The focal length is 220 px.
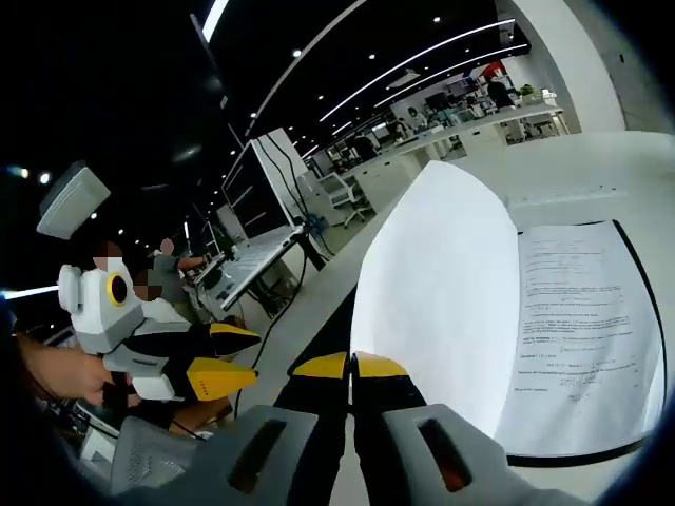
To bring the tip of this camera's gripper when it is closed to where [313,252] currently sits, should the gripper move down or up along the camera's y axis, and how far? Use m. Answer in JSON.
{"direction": "up", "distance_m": 0.078}

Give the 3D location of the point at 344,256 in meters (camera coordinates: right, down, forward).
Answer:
(-0.006, -0.002, 0.593)

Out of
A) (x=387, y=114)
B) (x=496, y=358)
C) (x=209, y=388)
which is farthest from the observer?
(x=387, y=114)

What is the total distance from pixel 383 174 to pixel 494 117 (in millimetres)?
1632

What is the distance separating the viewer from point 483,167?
0.611 meters

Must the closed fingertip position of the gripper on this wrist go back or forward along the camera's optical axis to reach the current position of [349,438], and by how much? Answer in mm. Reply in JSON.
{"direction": "forward", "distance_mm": 43}

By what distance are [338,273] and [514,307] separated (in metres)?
0.396

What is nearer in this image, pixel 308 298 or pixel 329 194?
pixel 308 298

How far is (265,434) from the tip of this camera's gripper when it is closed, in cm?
8.7

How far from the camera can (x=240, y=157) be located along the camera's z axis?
0.486 m

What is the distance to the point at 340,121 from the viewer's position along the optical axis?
4949 millimetres

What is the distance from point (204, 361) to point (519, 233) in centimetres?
40.3

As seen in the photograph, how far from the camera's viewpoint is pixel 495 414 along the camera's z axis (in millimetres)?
114

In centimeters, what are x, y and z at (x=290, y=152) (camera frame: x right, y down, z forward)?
(-121.4, -227.9, 434.0)

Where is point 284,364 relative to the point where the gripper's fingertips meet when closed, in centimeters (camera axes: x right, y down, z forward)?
(-10.8, 11.7, 20.6)

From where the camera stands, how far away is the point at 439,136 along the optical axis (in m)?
2.186

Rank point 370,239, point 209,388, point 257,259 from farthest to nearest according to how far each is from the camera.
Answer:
1. point 370,239
2. point 257,259
3. point 209,388

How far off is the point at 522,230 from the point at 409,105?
616.1cm

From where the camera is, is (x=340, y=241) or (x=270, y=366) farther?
(x=340, y=241)

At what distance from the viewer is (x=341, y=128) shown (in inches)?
198.64

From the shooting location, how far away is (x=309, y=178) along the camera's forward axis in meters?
3.695

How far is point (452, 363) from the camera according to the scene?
142 mm

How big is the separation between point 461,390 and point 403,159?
8.731 ft

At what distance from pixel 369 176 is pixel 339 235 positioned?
1033 mm

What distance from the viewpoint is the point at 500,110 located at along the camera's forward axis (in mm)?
2704

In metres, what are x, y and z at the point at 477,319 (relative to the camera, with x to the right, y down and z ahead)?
(0.113, 0.054, 0.163)

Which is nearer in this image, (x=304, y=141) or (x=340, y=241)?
(x=340, y=241)
